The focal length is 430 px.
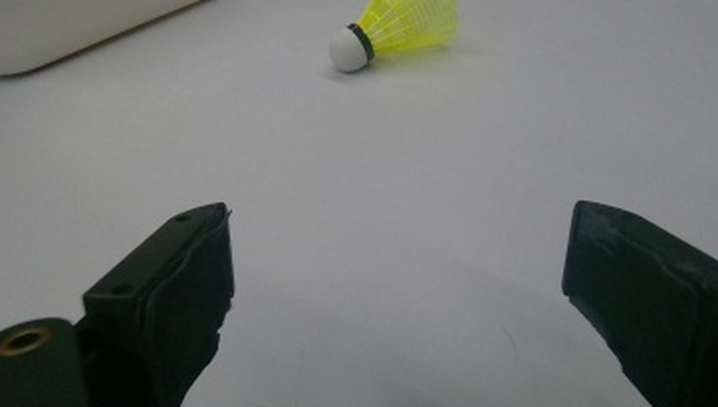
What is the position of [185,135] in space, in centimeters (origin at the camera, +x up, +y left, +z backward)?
(3.9, 9.9, -24.6)

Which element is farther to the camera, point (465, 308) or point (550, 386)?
point (465, 308)

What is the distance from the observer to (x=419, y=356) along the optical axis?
0.460 ft

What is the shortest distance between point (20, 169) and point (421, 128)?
0.718ft

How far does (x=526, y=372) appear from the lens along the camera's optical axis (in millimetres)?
134

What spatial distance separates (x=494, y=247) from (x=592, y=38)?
0.219m

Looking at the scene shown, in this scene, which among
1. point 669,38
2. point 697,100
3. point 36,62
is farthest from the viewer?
point 36,62

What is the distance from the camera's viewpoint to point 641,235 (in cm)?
7.7

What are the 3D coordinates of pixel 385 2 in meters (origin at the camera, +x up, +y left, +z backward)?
(0.130, -0.017, -0.276)

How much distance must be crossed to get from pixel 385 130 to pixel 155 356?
189 mm

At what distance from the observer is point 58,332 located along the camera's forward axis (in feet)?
0.199

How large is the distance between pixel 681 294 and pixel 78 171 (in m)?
0.259

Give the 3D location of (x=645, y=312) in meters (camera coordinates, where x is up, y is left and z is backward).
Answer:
(-0.019, -0.050, -0.074)

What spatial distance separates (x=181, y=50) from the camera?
33.5 cm

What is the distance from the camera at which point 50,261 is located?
0.599 feet

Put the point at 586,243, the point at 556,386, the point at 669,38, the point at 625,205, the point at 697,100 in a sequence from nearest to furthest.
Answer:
1. the point at 586,243
2. the point at 556,386
3. the point at 625,205
4. the point at 697,100
5. the point at 669,38

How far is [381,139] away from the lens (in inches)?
9.07

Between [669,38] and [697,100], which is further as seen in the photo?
[669,38]

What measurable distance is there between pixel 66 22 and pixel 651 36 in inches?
16.83

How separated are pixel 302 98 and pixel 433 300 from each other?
163 mm

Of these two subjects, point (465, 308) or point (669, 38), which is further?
point (669, 38)

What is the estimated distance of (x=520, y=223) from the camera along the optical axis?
0.180m

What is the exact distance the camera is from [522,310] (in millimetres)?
150
